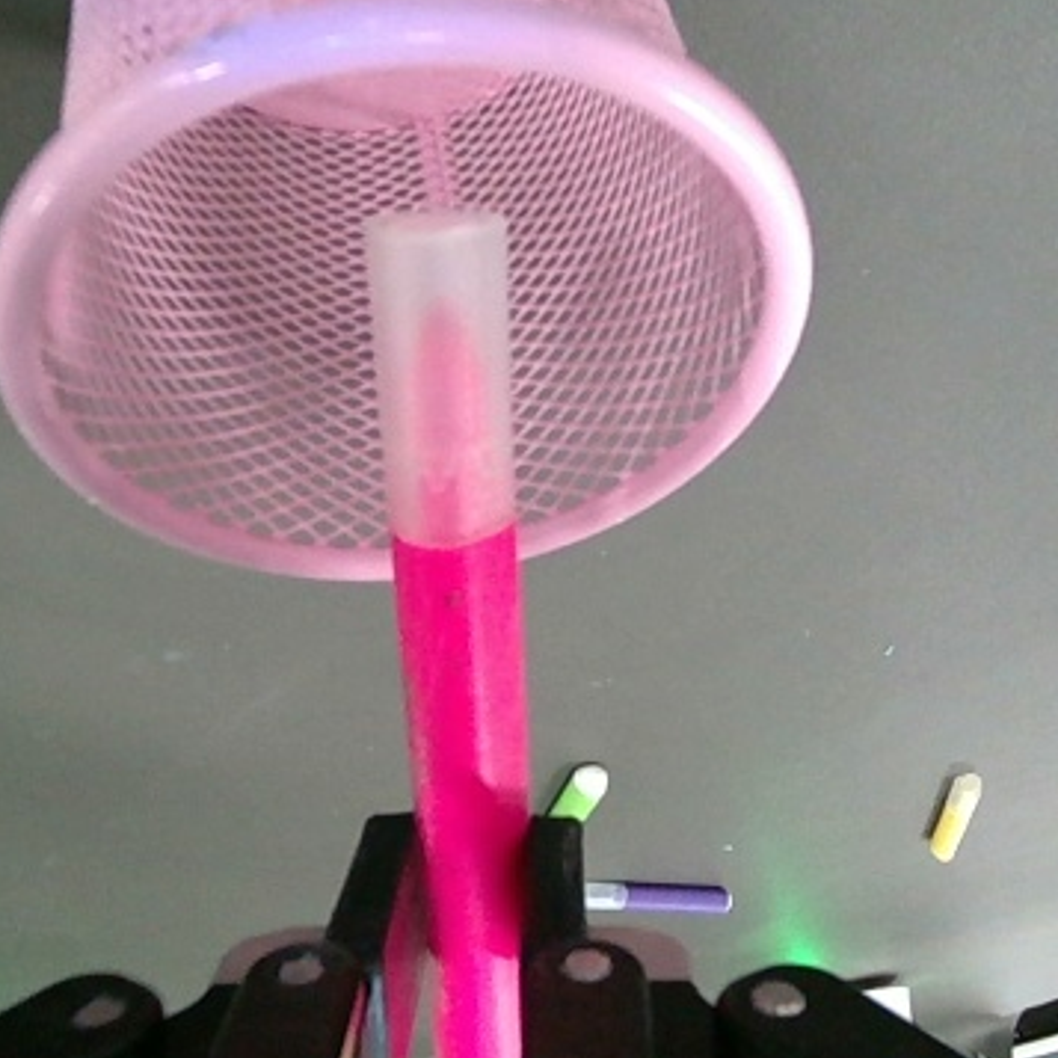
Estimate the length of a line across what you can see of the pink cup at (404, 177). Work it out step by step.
Real size ≈ 7.3 cm
Edges: (22, 177), (795, 177)
Size in the image = 795 − 22 = 773 px
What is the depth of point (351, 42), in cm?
9.0
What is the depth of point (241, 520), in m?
0.147
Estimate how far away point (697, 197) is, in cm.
14.3
